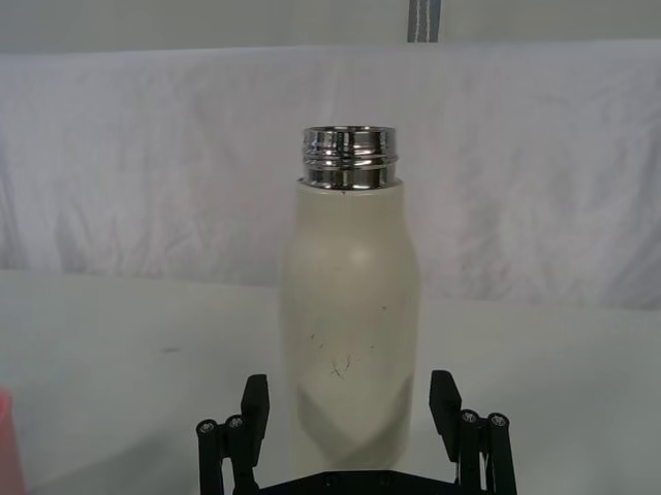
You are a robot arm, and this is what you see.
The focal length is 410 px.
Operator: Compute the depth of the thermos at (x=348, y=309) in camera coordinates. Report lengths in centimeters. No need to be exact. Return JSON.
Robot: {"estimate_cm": 16}
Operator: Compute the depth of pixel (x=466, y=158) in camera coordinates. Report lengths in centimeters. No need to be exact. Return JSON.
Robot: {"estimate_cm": 52}
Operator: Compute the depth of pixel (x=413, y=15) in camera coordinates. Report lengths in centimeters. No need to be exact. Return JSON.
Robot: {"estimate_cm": 68}
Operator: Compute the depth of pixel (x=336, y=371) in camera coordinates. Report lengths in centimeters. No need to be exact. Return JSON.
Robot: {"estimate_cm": 17}
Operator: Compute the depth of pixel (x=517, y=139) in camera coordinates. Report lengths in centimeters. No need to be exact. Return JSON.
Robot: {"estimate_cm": 51}
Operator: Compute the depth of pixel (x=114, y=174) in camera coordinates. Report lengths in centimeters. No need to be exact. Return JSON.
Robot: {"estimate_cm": 61}
